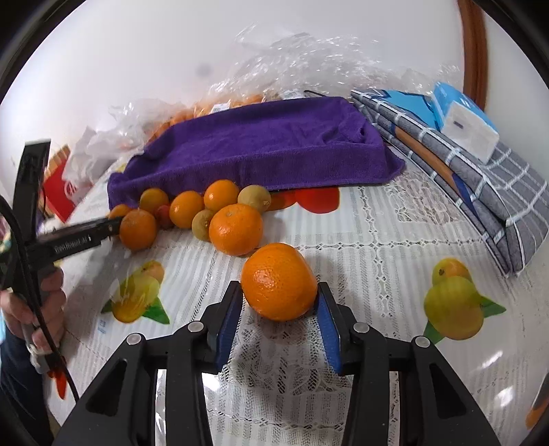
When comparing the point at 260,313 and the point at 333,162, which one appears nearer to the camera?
the point at 260,313

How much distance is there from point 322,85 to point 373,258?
14.50 inches

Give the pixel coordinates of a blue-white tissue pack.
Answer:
(467,130)

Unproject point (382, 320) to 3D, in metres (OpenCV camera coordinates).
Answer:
(0.061, 0.051, 0.107)

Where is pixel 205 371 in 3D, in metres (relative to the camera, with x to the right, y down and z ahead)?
(-0.026, 0.049, 0.061)

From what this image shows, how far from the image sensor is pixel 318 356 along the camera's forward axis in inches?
3.94

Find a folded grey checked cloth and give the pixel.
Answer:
(487, 185)

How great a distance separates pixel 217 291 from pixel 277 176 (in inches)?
4.48

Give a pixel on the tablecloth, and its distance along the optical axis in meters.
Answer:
(377, 261), 0.135 meters

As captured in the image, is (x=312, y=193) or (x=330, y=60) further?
(x=330, y=60)

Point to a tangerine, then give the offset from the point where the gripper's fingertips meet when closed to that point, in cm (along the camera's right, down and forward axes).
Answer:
[279, 281], offset (-0.1, -1.4, -3.0)

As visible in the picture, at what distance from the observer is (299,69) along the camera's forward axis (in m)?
0.349

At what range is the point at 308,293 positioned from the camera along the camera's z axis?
101 mm

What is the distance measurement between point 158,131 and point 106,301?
1.288ft

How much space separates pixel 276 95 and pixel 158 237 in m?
0.336

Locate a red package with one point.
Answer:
(63, 185)

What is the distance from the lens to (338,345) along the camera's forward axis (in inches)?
2.65

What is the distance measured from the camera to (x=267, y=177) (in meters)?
0.191

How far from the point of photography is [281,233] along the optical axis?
0.167 metres

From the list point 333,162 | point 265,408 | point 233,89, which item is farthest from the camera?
point 233,89

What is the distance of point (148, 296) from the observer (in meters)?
0.142

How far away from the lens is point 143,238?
170 millimetres
